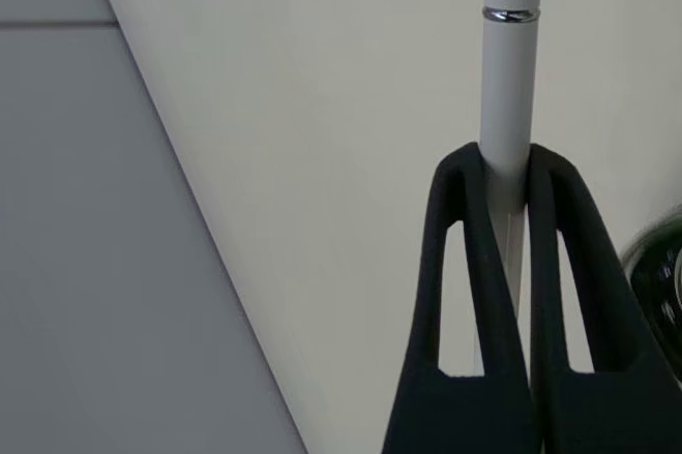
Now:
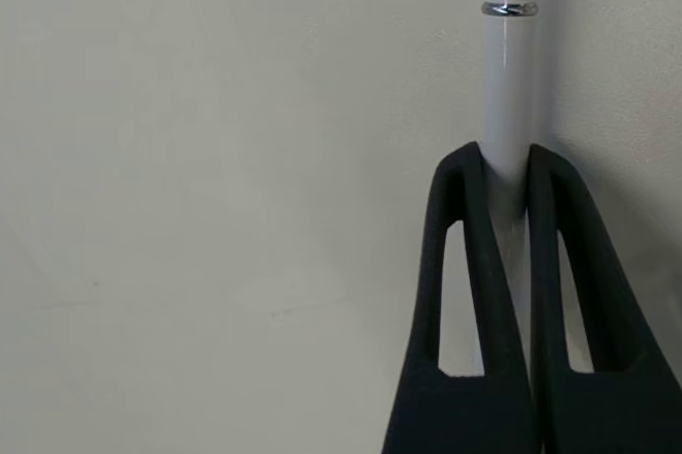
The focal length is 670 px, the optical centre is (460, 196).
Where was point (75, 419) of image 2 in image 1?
[328, 177]
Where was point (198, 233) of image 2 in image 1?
[437, 46]
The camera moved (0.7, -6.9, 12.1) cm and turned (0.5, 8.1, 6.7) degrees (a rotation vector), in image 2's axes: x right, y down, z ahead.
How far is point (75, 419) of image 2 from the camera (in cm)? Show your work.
In image 1: (328, 177)
Lens distortion: small
Without the rotation = (328, 177) rotated by (-0.5, -8.1, -6.7) degrees = (225, 204)
Disparity in y = 204 - 419 = -215 px
Pixels from centre = 204 - 196 = 8 px
Depth = (focal length * move down - pixels from centre * move ahead) / disparity = (670 * (-6.9) - 8 * 12.1) / (-215) = (-4623 - 96.8) / (-215) = -4719.8 / (-215) = 22.0 cm
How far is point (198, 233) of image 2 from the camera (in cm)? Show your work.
In image 1: (437, 46)
Lens distortion: small
Without the rotation = (437, 46) rotated by (-0.5, -8.1, -6.7) degrees = (324, 59)
Disparity in y = 59 - 233 = -174 px
Pixels from centre = 59 - 196 = -137 px
Depth = (focal length * move down - pixels from centre * move ahead) / disparity = (670 * (-6.9) - (-137) * 12.1) / (-174) = (-4623 - (-1657.7)) / (-174) = -2965.3 / (-174) = 17.0 cm
